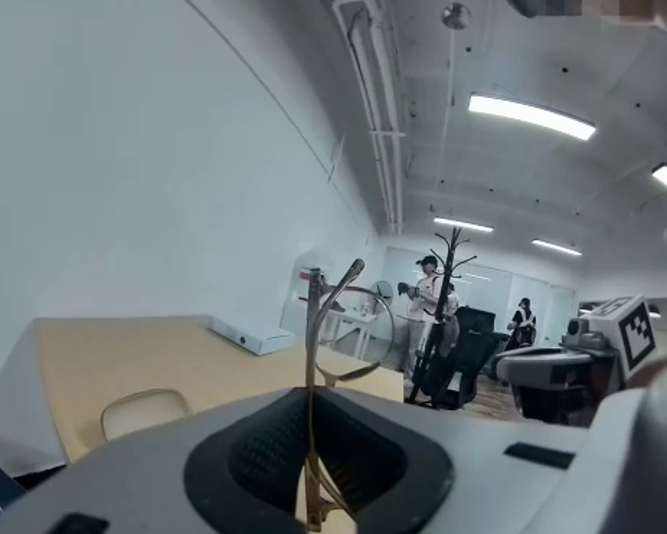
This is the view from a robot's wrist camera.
How far back from the lens is the surface at (x=205, y=321)? Measure in mm. 901 mm.
Quick one: depth of the surface at (x=228, y=131)? Measure in mm. 931 mm.
How much distance separates the camera from the surface at (x=179, y=91)? Measure in mm. 627 mm.
